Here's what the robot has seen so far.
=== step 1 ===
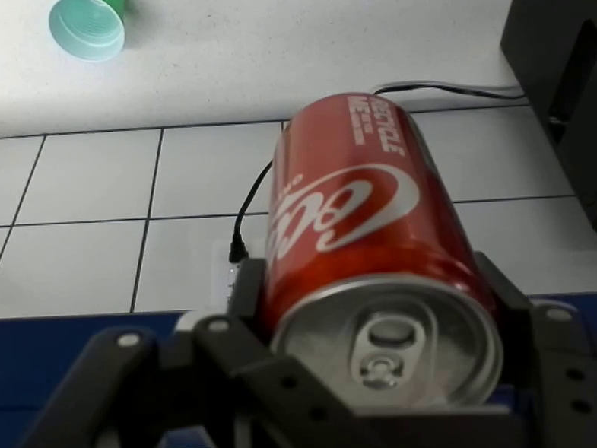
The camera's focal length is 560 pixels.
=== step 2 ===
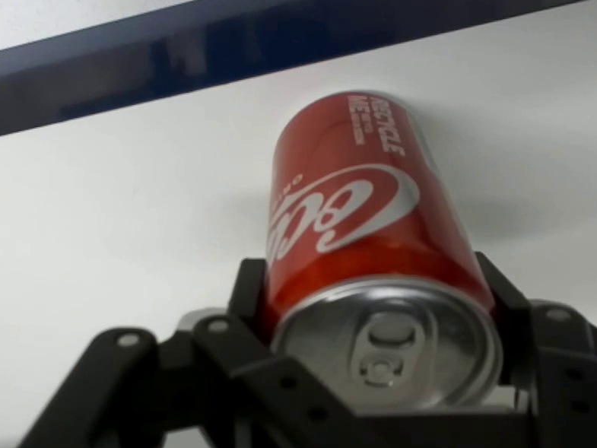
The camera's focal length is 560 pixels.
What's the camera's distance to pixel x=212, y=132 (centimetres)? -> about 20.4cm
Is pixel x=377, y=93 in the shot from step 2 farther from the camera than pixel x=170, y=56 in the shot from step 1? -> no
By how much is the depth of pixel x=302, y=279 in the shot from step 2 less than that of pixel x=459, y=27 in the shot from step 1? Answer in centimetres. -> 67.7cm
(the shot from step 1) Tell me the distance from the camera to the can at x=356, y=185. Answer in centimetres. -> about 14.4cm
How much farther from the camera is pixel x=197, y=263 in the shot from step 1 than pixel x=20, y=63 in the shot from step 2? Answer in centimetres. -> 50.7cm
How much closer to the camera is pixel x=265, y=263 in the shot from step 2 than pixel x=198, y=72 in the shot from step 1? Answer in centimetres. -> 69.5cm
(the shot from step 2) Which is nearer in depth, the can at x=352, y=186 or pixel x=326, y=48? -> the can at x=352, y=186
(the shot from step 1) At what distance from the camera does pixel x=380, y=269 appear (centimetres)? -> about 12.2cm
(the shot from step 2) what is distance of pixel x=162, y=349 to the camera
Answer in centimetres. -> about 11.8cm
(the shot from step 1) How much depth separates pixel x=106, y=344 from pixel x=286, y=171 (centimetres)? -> about 5.8cm
